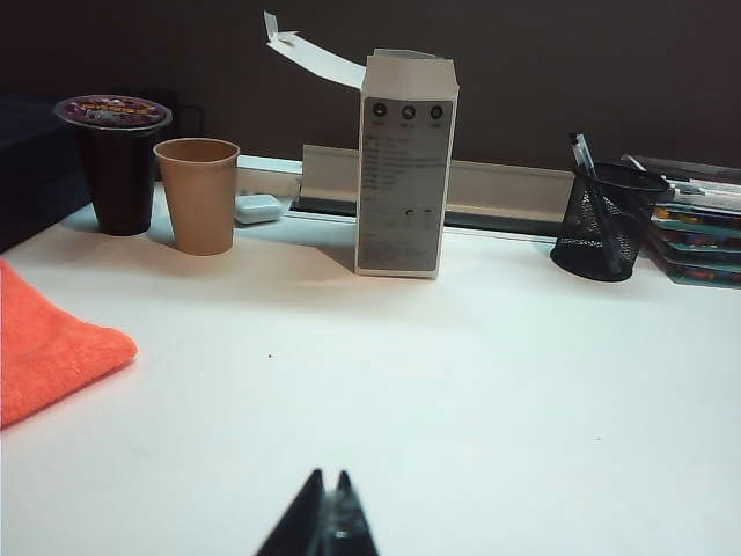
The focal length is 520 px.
To bring the tool in line with the orange cloth at (46, 346), nudge it left.
Projected onto the approach axis, the distance from the fingertips to the orange cloth at (46, 346) comes to 0.210 metres.
Measured at the fingertips, my distance to the paper cup at (199, 195) is 0.416 metres.
Taken left-right from the claw, the white carton at (402, 161) is located 0.024 metres right.
Measured along the approach axis, the fingertips are short of the white carton at (402, 161) by 0.370 metres.
